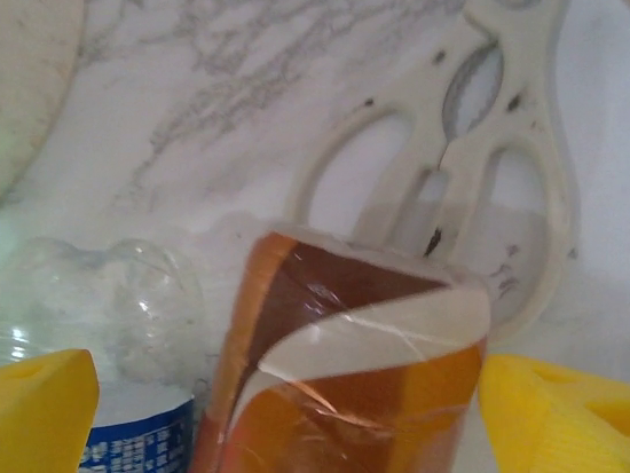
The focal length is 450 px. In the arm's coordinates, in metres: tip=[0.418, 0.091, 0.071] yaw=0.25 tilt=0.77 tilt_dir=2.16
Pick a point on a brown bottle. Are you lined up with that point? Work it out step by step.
Brown bottle: at (349, 370)
Spot straight below the gripper: (287, 375)
Error right in the picture ≈ 0.014 m
Error up in the picture ≈ 0.002 m
Picture right, in the arm's axes = (cos(yaw), sin(yaw)) = (cos(0.25), sin(0.25)) = (0.969, 0.247)
Picture up, in the arm's axes = (-sin(yaw), cos(yaw)) = (-0.247, 0.969)
Move = error right × picture right + error up × picture up = 0.014 × (0.969, 0.247) + 0.002 × (-0.247, 0.969) = (0.013, 0.005) m
Goal = tip + move = (0.418, 0.091) + (0.013, 0.005) = (0.431, 0.096) m
Distance to move = √(0.013² + 0.005²) = 0.014 m
Lined up (within 0.02 m)? 0.014 < 0.02, so yes
